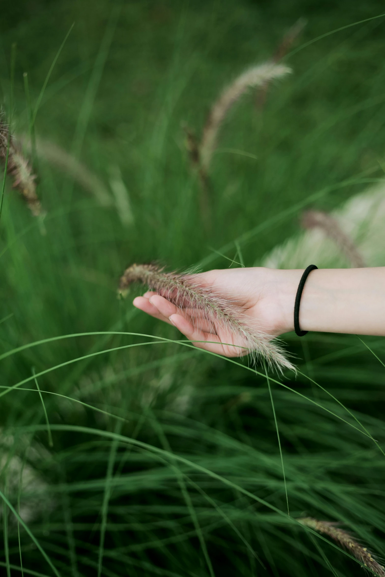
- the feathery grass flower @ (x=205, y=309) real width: 23 mm.
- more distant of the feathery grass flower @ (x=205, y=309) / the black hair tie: The black hair tie.
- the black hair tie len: 62 mm.
